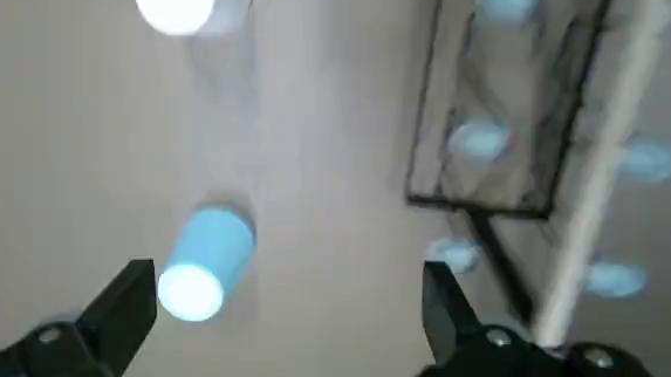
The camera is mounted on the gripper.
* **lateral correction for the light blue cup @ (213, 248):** left
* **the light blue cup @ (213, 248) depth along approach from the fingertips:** 9.4in
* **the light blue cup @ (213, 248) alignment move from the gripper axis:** 3.4in to the left, 3.7in down
